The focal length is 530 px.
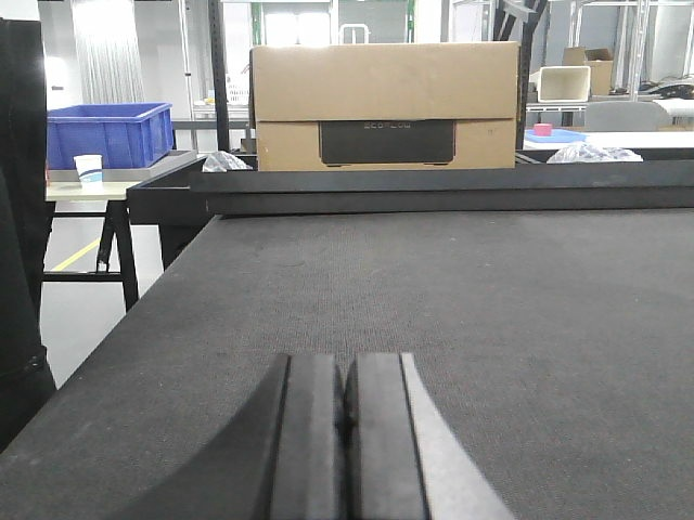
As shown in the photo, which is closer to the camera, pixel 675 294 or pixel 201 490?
pixel 201 490

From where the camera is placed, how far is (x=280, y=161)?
3.174 ft

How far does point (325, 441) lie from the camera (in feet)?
0.268

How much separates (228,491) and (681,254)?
0.768 m

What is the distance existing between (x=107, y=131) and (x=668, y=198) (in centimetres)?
136.6

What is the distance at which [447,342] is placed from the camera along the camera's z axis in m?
0.478

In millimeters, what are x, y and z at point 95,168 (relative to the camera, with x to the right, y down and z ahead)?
(-648, -184, 1461)

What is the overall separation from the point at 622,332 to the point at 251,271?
16.46 inches

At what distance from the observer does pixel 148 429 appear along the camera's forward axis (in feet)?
1.209

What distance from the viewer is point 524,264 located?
668mm

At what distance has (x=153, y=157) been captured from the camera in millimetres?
1638

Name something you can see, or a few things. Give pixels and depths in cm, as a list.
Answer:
- large cardboard box (385, 103): 94.8 cm
- paper cup (87, 168): 144.8 cm
- blue plastic crate (110, 132): 151.7 cm
- belt (457, 293): 58.9 cm

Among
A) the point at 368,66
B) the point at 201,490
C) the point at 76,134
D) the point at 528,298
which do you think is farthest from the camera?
the point at 76,134

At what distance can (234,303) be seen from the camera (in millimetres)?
580

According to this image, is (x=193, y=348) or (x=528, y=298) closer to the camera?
(x=193, y=348)

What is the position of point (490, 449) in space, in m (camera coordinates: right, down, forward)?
(0.099, 0.135, 0.341)

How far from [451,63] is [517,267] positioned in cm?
44.5

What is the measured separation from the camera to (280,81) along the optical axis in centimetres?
94.1
